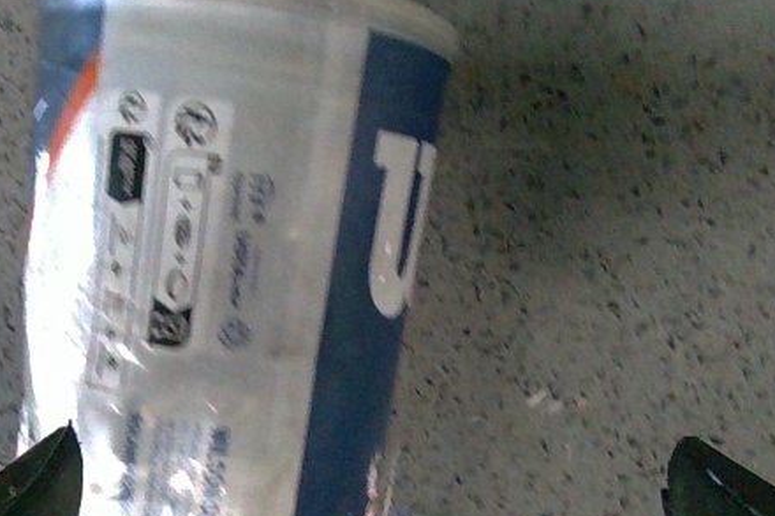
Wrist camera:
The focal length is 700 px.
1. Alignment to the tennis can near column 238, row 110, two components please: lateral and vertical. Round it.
0.02 m to the left and 0.04 m up to line up with the tennis can.
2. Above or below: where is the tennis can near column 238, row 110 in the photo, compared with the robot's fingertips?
The tennis can near column 238, row 110 appears above the robot's fingertips in the photo.
